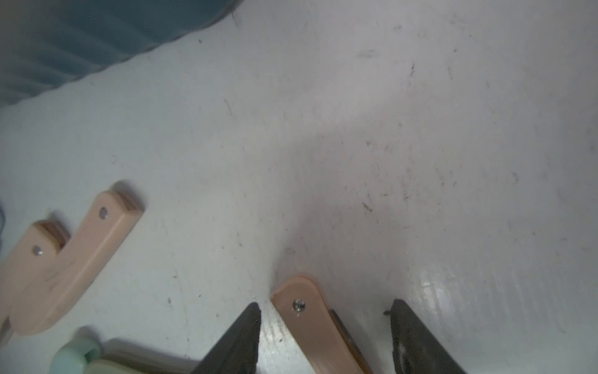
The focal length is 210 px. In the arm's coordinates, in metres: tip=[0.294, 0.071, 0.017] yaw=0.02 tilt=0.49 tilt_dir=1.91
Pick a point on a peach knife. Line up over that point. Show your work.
Peach knife: pixel (311, 320)
Going straight down, the gripper lands at: (317, 313)
Offset right in the picture ≈ -0.003 m
Offset up in the picture ≈ -0.002 m
Picture right, in the arm's axes = (cos(yaw), sin(yaw)) = (cos(0.02), sin(0.02)) = (1.000, 0.020)
Picture up, in the arm's axes = (-sin(yaw), cos(yaw)) = (-0.020, 1.000)
Move = offset right × picture right + offset up × picture up = -0.003 × (1.000, 0.020) + (-0.002) × (-0.020, 1.000) = (-0.003, -0.002) m
Target = tip + move = (0.294, 0.071) + (-0.003, -0.002) = (0.291, 0.069) m
Length of the move = √((-0.003)² + (-0.002)²) = 0.004 m
Lined up before moving (within 0.02 m)? 0.004 < 0.02, so yes
